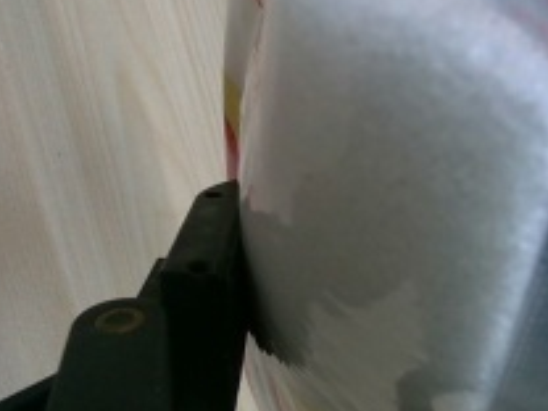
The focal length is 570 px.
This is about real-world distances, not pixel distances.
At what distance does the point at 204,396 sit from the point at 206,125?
20.9 centimetres

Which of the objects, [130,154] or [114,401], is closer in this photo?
[114,401]

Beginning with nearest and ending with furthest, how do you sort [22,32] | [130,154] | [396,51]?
[396,51]
[22,32]
[130,154]

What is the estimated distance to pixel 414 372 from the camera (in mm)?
65

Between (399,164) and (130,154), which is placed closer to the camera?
(399,164)

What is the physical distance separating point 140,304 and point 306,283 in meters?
0.022

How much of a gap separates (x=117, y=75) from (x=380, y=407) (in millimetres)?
193

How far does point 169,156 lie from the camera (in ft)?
0.821

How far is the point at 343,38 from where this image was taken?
2.09 inches

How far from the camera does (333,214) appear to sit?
0.205ft

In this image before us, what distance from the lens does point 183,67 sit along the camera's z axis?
26.8 cm

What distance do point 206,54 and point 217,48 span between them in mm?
11

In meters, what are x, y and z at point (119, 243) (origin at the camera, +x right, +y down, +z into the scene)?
(-0.057, 0.014, 0.218)

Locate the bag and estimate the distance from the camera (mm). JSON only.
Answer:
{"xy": [393, 201], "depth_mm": 57}

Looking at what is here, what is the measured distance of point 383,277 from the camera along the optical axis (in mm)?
62

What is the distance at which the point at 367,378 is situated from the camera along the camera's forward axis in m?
0.070

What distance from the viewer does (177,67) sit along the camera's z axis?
264 mm

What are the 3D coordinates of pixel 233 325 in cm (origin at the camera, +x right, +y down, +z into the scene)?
(-0.5, 1.6, 7.9)
